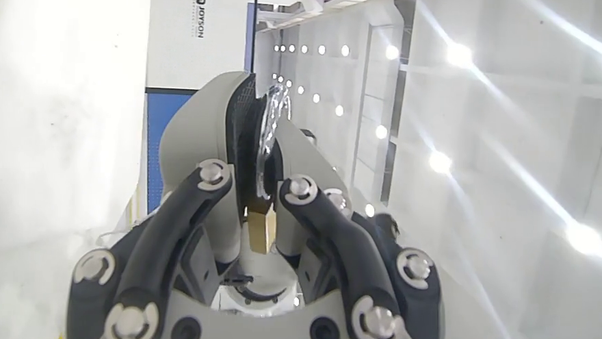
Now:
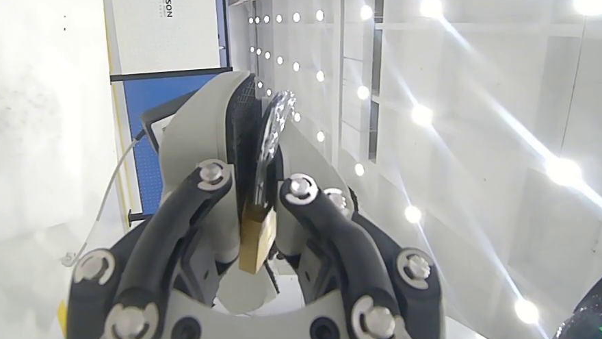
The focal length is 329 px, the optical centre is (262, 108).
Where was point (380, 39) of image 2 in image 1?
[403, 80]
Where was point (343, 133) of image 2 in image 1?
[356, 170]
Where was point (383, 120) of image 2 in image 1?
[399, 163]
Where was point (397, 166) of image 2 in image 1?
[409, 212]
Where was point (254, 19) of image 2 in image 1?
[279, 47]
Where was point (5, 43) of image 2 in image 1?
[71, 58]
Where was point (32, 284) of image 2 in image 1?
[58, 284]
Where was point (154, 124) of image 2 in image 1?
hidden
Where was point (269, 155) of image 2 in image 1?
moved
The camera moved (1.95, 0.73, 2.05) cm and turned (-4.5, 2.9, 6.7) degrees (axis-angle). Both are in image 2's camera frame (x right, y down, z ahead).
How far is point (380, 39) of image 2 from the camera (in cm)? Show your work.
In image 1: (403, 80)
Lens distortion: small
With the camera's turn undone = (403, 80) rotated by (4.5, -2.9, -6.7) degrees = (380, 39)
Shift in x = 380 − 380 = 0 px, too small to triangulate
Depth by eye ≈ 504.9 cm
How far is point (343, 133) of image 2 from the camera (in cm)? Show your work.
In image 1: (356, 170)
Lens distortion: small
With the camera's turn undone = (356, 170) rotated by (4.5, -2.9, -6.7) degrees = (342, 133)
Shift in x = 342 − 343 = -1 px, too small to triangulate
Depth by eye ≈ 608.0 cm
